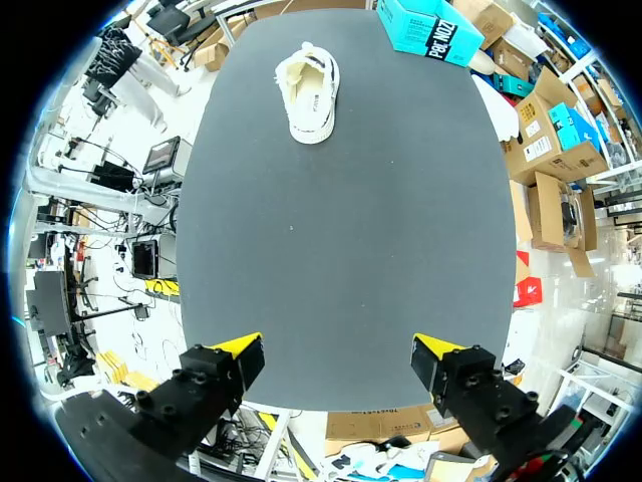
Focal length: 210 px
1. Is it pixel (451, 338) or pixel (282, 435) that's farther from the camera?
Pixel (282, 435).
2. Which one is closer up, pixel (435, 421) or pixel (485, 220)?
Pixel (485, 220).
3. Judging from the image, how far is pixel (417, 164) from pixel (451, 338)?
Around 12.7 in.
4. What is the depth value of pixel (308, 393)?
Around 13.0 in.
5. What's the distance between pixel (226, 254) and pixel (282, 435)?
Around 47.3 in.
